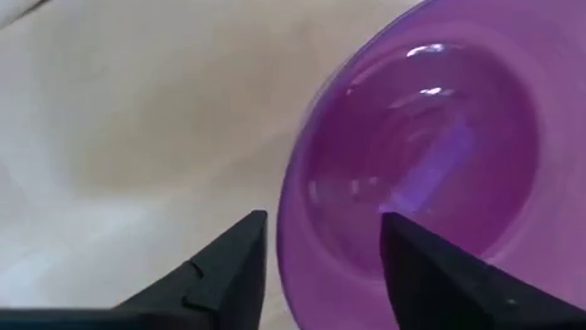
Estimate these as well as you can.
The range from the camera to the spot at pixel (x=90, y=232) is 5.4 inches.
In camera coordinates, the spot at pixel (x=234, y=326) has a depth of 2.8 inches.
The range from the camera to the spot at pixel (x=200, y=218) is 5.6 inches.
